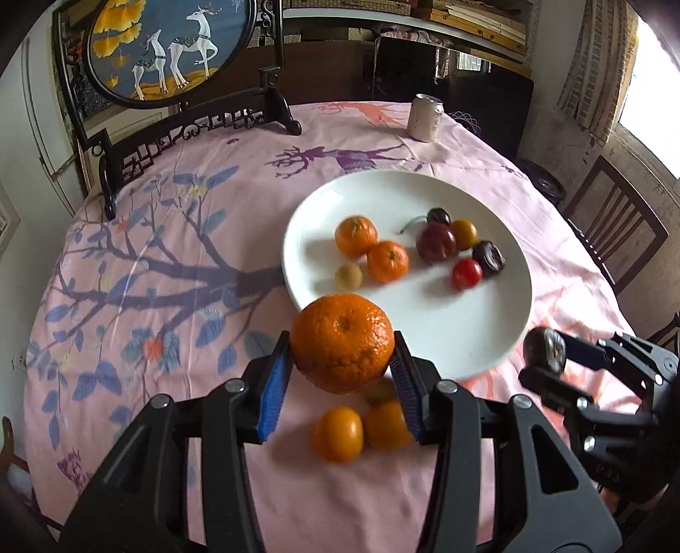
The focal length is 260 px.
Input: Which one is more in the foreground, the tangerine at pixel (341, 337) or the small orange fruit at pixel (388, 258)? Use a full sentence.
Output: Of the tangerine at pixel (341, 337) and the small orange fruit at pixel (388, 258), the lower depth value goes to the tangerine.
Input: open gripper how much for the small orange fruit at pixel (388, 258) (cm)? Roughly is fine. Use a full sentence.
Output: In reality, the small orange fruit at pixel (388, 258) is 4 centimeters wide.
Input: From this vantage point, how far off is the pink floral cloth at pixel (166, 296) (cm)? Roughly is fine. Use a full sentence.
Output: Relative to the camera, the pink floral cloth at pixel (166, 296) sits at a depth of 22 centimeters.
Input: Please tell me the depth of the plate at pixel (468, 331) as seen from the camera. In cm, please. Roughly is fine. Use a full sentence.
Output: The distance from the camera to the plate at pixel (468, 331) comes out to 21 centimeters.
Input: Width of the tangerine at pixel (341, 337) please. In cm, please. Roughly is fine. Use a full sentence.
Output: The breadth of the tangerine at pixel (341, 337) is about 4 centimeters.
